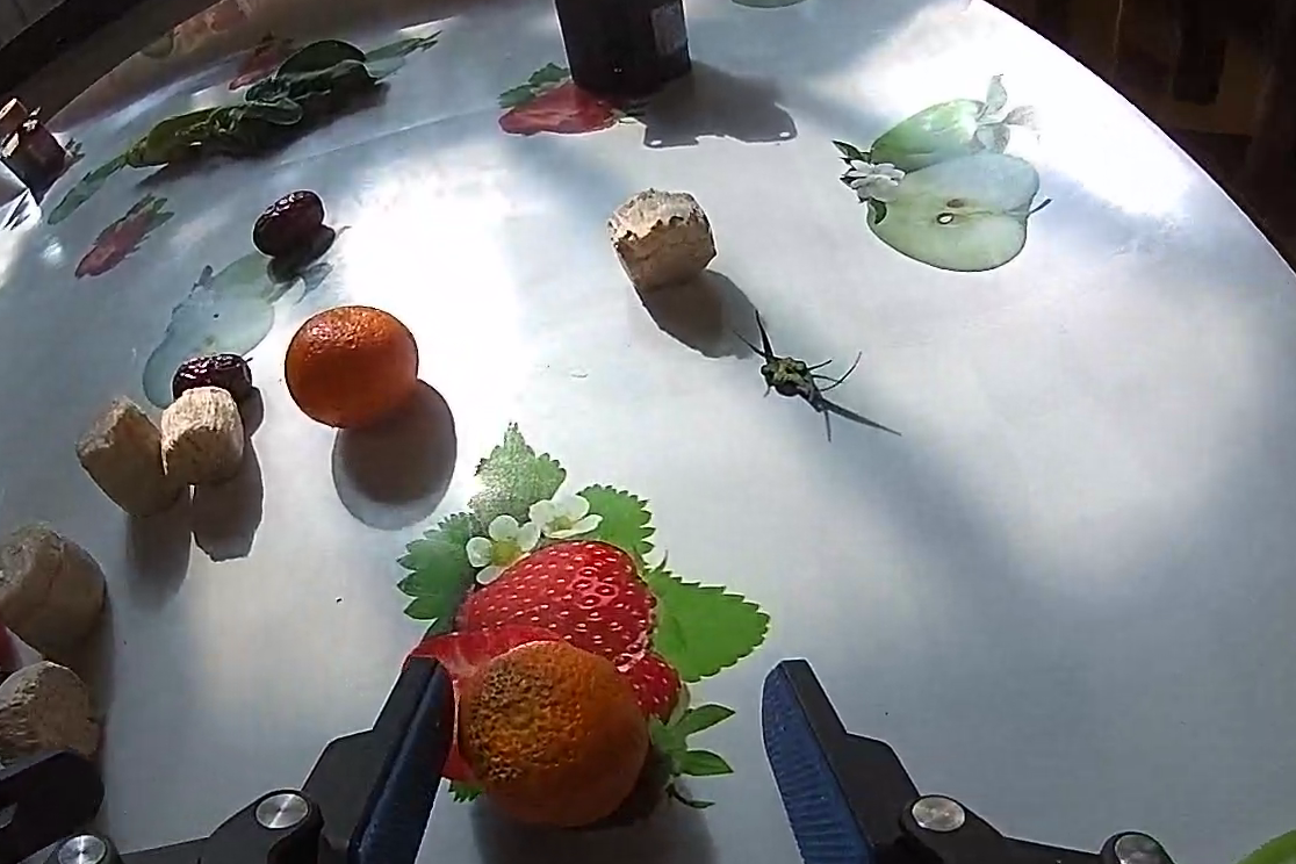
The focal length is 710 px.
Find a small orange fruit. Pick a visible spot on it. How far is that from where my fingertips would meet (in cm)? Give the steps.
Where the fingertips would meet: pixel (609, 683), depth ~ 12.9 cm
Small orange fruit: pixel (552, 732), depth ~ 10.3 cm
Forward = object depth - fingertip depth = 10.3 - 12.9 = -2.6 cm
Right of the fingertips ~ -0.9 cm
Down from the fingertips ~ 0.0 cm
Total distance = sqrt(forward**2 + right**2 + down**2) = sqrt((-2.6)**2 + (-0.9)**2 + 0.0**2) = 2.8 cm
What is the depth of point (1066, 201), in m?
0.17
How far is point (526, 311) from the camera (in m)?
0.20
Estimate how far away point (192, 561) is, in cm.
17.2
